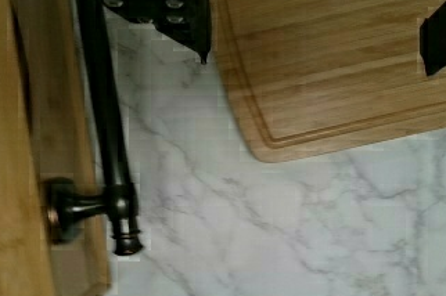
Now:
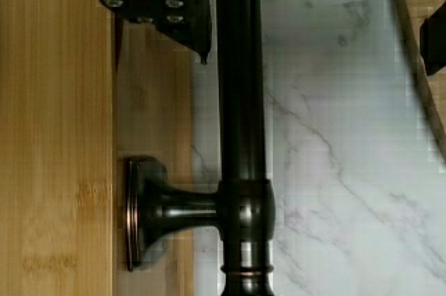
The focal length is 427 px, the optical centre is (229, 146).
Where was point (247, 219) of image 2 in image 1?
[121, 206]
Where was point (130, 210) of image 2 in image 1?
[52, 211]
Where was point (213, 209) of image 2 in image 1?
[101, 204]
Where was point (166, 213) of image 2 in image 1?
[74, 210]
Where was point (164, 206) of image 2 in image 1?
[72, 206]
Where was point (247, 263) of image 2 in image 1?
[124, 230]
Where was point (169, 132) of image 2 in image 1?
[75, 158]
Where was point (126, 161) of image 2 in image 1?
[45, 183]
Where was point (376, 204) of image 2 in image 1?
[216, 186]
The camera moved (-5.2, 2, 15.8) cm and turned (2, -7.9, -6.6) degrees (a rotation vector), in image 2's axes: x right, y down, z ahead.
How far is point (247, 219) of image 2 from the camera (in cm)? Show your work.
In image 1: (121, 206)
Lens distortion: small
Corrected for the turn = (121, 206) rotated by (-2, 7.9, 6.6) degrees = (175, 210)
Shift in x = 175 − 247 = -72 px
Pixels from centre = 175 − 229 = -54 px
Depth = (focal length × move right − pixels from centre × move ahead) ÷ shift = (427 × (-5.2) − (-54) × 15.8) ÷ (-72) = (-2220.4 − (-853.2)) ÷ (-72) = -1367.2 ÷ (-72) = 19.0 cm
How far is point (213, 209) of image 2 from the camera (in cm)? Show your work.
In image 1: (101, 204)
Lens distortion: small
Corrected for the turn = (101, 204) rotated by (-2, 7.9, 6.6) degrees = (156, 206)
Shift in x = 156 − 213 = -57 px
Pixels from centre = 156 − 229 = -73 px
Depth = (focal length × move right − pixels from centre × move ahead) ÷ shift = (427 × (-5.2) − (-73) × 15.8) ÷ (-57) = (-2220.4 − (-1153.4)) ÷ (-57) = -1067 ÷ (-57) = 18.7 cm
